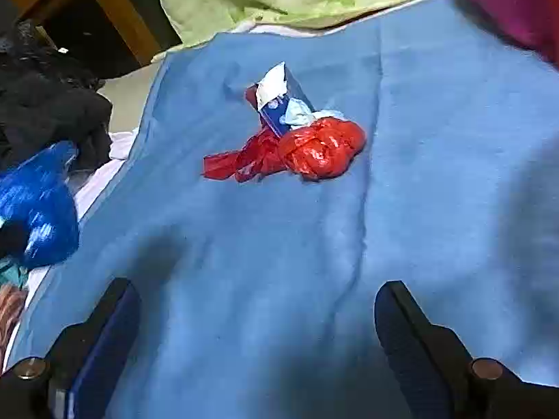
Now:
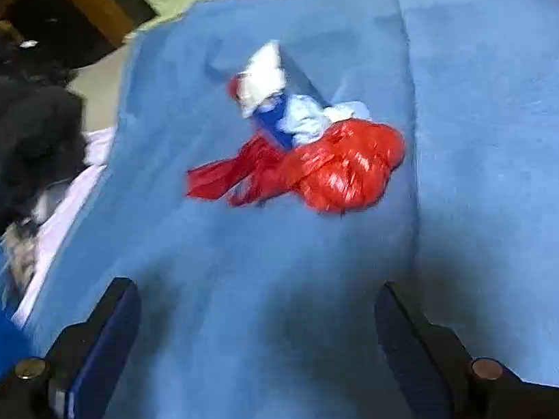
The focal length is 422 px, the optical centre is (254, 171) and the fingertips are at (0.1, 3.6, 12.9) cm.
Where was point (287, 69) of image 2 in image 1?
[289, 81]
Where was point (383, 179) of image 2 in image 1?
[348, 157]
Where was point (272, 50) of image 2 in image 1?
[280, 69]
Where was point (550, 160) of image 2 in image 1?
[466, 148]
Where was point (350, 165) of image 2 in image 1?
[325, 145]
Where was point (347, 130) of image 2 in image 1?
[326, 123]
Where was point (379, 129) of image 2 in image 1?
[348, 124]
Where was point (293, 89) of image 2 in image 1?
[292, 95]
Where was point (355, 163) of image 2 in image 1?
[329, 143]
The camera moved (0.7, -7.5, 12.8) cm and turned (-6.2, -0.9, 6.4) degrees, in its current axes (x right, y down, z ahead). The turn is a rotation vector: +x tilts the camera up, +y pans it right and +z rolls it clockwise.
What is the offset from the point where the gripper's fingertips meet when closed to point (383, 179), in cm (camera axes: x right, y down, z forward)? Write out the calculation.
Match in image 1: (348, 157)
Lens distortion: small
With the camera's turn undone = (348, 157) rotated by (6.2, 0.9, -6.4) degrees = (351, 100)
Disparity in y = 100 - 179 = -79 px
Pixels from centre = 100 - 171 = -71 px
Depth = (focal length * move down - pixels from centre * move ahead) / disparity = (422 * (-7.5) - (-71) * 12.8) / (-79) = (-3165 - (-908.8)) / (-79) = -2256.2 / (-79) = 28.6 cm
Right of the camera ≈ 9.1 cm
Down from the camera ≈ 0.6 cm
Offset = (right, down, depth) - fingertips = (9.1, 0.6, 28.6) - (0.1, 3.6, 12.9) = (9.0, -3.0, 15.7) cm
Would the fingertips close on that exact spot? no
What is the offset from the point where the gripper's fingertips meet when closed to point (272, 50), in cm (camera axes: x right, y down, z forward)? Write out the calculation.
Match in image 1: (280, 69)
Lens distortion: small
With the camera's turn undone = (280, 69) rotated by (6.2, 0.9, -6.4) degrees = (273, 16)
Disparity in y = 16 - 50 = -34 px
Pixels from centre = 16 - 171 = -155 px
Depth = (focal length * move down - pixels from centre * move ahead) / disparity = (422 * (-7.5) - (-155) * 12.8) / (-34) = (-3165 - (-1984)) / (-34) = -1181 / (-34) = 34.7 cm
Right of the camera ≈ 1.6 cm
Down from the camera ≈ -10.2 cm
Offset = (right, down, depth) - fingertips = (1.6, -10.2, 34.7) - (0.1, 3.6, 12.9) = (1.5, -13.8, 21.8) cm
Would the fingertips close on that exact spot? no
